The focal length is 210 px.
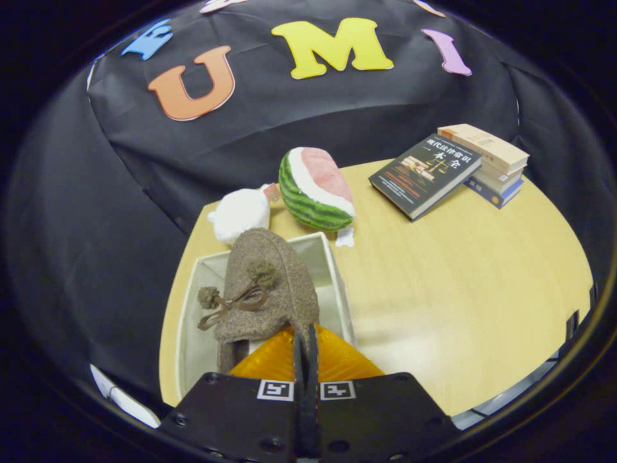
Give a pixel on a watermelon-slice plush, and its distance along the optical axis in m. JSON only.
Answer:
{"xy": [315, 190], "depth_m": 0.388}

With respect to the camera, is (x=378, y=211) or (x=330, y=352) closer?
(x=330, y=352)

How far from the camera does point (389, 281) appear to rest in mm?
333

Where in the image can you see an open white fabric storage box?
(340, 283)

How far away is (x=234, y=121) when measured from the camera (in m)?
0.576

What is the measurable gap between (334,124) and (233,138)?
1.148 ft

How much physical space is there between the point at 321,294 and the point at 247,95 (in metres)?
0.696

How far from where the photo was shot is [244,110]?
550mm

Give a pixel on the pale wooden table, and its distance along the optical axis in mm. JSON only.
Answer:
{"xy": [462, 308], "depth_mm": 240}

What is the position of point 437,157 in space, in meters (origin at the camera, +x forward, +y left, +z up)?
(0.407, -0.316, 0.211)

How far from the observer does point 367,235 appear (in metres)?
0.427

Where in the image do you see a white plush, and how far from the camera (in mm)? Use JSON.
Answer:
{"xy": [240, 214], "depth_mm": 426}

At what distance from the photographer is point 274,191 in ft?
1.671

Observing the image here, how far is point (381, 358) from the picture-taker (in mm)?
237

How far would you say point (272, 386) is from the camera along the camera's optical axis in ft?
0.200

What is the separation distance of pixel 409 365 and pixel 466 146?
60.2cm

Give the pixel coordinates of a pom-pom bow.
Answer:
[264,285]

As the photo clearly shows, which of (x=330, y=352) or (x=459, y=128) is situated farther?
(x=459, y=128)

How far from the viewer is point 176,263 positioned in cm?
84.0

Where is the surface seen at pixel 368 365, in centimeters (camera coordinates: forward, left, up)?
(8.1, -3.0, -7.9)

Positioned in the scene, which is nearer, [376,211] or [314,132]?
[376,211]

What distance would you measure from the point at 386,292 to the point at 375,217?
0.209m
